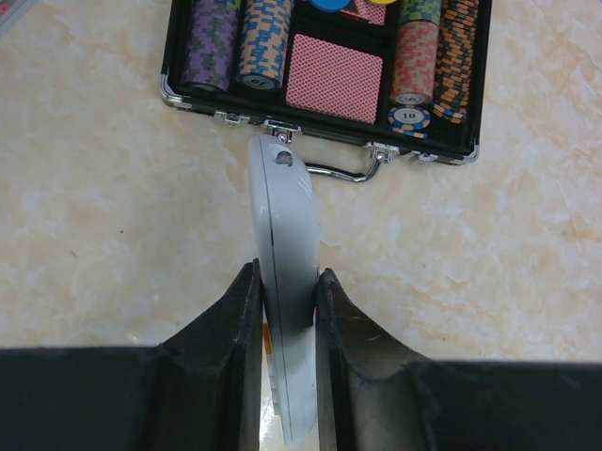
From where the picture was taken, the surface at (470,159) is about three hundred ninety-four millimetres away.
The distance separating the surface at (495,233) and the surface at (172,134) is roughly three hundred forty-nine millimetres.
The surface at (546,170) lies at roughly four hundred seventy-two millimetres from the camera.
In this photo, of the surface at (495,233) and the surface at (172,134), the one closer to the camera is the surface at (172,134).
Looking through the camera, the surface at (307,294) is about one hundred twenty-six millimetres away.
